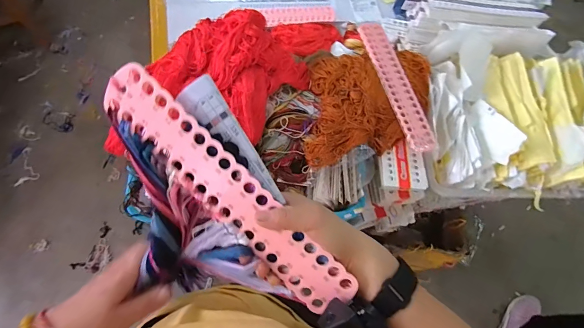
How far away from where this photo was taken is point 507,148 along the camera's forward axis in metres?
0.662

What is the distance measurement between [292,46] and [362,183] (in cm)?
39.7

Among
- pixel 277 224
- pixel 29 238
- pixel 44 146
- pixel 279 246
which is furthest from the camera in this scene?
pixel 44 146

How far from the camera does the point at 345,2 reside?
39.22 inches

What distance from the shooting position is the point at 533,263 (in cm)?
177.0

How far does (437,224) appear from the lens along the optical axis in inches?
49.88

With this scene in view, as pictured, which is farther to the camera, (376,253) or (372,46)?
(372,46)

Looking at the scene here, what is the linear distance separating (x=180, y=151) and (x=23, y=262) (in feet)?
4.555

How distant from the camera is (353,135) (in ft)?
2.063

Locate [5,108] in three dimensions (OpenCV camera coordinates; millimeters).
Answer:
(-1275, -247, 1448)

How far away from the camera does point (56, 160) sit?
1.393m

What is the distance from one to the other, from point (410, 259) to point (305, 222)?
2.818 ft

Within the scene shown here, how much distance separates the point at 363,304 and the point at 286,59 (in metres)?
0.496

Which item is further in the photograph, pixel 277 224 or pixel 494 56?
pixel 494 56

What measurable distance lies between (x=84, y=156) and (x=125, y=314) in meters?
1.292

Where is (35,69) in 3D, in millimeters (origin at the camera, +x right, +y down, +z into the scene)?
(-1190, -438, 1517)

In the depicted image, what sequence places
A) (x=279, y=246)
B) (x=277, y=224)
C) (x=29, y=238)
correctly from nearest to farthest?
(x=277, y=224)
(x=279, y=246)
(x=29, y=238)

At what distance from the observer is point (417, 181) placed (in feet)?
2.156

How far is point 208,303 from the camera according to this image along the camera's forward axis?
0.364m

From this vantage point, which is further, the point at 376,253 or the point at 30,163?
the point at 30,163

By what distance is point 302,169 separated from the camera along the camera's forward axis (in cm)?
62.8

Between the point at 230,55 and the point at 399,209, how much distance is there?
0.489 meters

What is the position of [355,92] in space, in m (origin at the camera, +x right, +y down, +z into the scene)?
(0.120, -0.136, 0.641)
